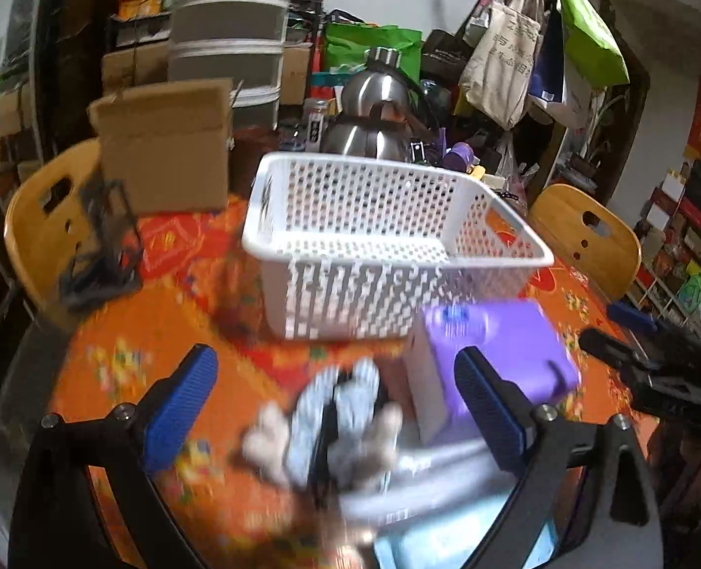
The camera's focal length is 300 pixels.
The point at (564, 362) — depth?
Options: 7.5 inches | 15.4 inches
7.5 inches
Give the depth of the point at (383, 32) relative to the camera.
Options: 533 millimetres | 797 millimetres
797 millimetres
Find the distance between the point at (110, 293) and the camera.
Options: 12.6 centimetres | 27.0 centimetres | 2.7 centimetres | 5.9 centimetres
27.0 centimetres
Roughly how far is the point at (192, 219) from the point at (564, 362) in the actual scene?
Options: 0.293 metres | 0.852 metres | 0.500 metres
0.500 metres
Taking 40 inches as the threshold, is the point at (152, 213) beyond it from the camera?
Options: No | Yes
No
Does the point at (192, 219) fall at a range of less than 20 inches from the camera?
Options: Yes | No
Yes
